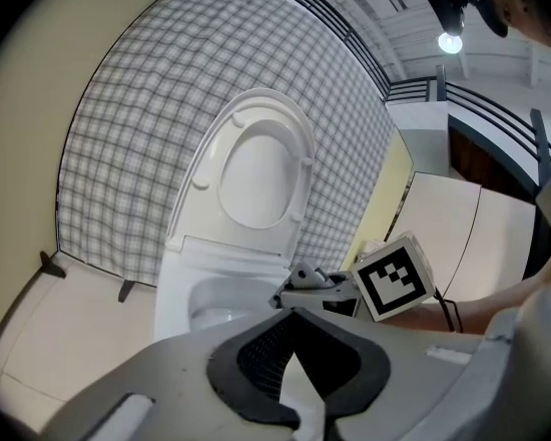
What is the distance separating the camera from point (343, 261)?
1.24m

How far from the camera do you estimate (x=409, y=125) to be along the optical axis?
1566 millimetres

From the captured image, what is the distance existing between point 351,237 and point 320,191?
573 mm

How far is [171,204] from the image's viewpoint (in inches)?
21.99

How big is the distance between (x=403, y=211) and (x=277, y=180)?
184.9 centimetres

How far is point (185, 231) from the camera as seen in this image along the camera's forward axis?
349mm

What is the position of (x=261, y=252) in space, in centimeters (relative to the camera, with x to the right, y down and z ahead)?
(-4.3, 9.9, 46.6)

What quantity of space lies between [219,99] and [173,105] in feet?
0.60

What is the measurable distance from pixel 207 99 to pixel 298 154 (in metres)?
0.44

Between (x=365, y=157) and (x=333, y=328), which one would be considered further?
(x=365, y=157)

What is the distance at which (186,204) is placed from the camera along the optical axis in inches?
13.35

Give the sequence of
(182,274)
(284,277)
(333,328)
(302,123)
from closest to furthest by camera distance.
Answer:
1. (333,328)
2. (182,274)
3. (284,277)
4. (302,123)

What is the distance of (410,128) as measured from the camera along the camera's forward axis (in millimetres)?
1549

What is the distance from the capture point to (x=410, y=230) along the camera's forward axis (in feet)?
4.54

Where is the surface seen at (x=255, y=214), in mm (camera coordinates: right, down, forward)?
(-59, -17, 457)

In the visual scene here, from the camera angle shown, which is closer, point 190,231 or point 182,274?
point 182,274

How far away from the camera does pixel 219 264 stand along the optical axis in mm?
360

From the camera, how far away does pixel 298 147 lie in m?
0.45

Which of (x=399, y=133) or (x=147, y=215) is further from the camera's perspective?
(x=399, y=133)

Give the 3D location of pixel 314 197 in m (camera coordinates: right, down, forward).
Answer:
(0.225, -0.134, 0.866)

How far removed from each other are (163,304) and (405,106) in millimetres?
3369

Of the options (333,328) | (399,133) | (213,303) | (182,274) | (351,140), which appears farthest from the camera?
(399,133)

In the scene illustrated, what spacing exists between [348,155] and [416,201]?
132.8 cm
